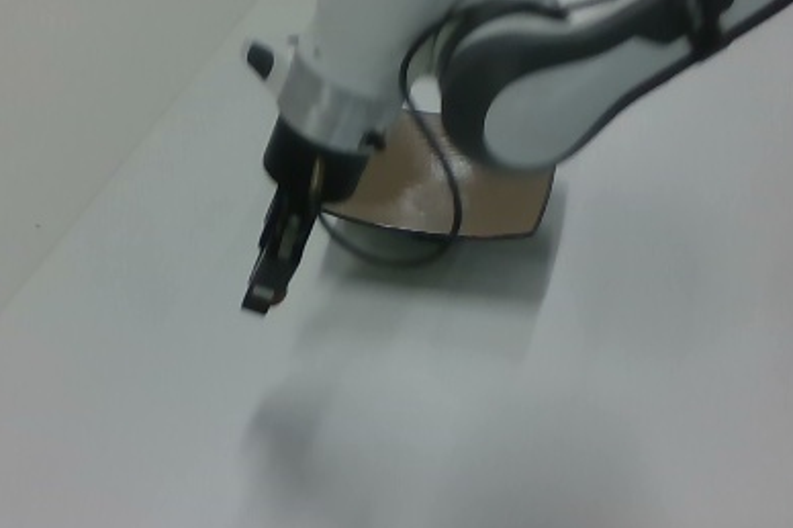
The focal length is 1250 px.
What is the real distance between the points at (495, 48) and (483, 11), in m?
0.049
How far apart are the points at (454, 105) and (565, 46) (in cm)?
7.6
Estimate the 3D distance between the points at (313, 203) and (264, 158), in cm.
5.1
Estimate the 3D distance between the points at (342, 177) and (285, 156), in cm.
4.4
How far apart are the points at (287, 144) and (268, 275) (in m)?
0.102
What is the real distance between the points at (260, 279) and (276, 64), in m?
0.166
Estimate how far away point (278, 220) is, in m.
0.924
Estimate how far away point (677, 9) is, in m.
0.747
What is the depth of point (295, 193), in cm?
91.1
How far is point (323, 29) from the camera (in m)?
0.844
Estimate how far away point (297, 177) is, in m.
0.903
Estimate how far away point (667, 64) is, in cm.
76.7
